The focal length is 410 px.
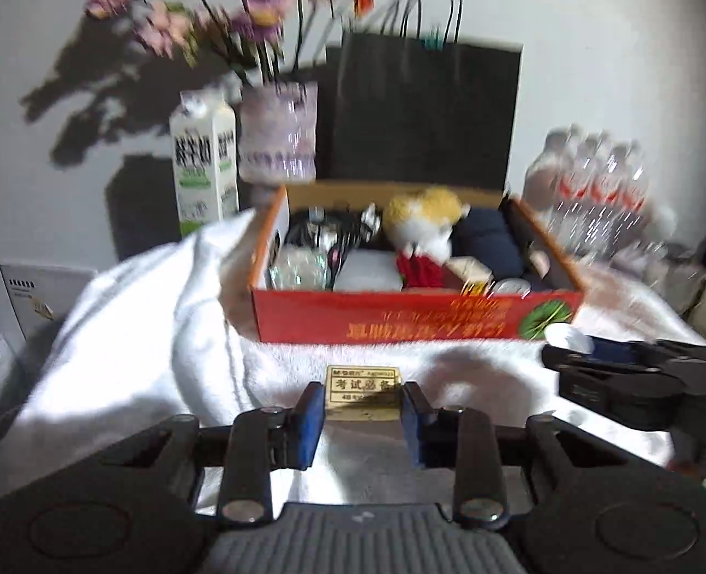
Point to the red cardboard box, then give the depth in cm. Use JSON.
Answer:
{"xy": [412, 320], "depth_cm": 36.0}

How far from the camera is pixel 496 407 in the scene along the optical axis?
31.1cm

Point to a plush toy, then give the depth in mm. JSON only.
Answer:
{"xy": [426, 221], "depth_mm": 457}

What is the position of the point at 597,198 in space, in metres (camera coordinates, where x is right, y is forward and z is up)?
(0.403, 0.576, 0.148)

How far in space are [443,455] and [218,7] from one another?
60.8cm

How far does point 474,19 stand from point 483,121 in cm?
19.0

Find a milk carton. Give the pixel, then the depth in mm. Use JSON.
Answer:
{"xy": [203, 167], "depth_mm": 503}

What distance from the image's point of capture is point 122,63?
0.587 m

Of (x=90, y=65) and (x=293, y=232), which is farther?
(x=90, y=65)

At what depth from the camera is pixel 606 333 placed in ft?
1.249

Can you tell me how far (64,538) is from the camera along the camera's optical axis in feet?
0.138

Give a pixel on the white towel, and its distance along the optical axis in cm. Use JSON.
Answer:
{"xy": [150, 341], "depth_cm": 34.5}

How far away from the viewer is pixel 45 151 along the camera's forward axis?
678 mm

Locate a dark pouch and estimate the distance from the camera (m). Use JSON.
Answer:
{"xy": [489, 243], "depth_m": 0.455}

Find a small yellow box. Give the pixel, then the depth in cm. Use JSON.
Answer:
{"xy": [363, 392], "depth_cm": 14.7}

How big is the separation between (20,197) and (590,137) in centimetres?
122.8

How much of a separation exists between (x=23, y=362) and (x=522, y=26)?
1.596 meters

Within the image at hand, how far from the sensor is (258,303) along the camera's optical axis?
346 millimetres

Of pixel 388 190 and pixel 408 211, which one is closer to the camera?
pixel 408 211

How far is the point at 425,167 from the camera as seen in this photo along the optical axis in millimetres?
536

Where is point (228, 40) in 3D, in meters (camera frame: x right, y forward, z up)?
(-0.170, 0.461, 0.334)

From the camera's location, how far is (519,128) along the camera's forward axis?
58.5cm

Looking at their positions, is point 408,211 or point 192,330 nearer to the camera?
point 192,330
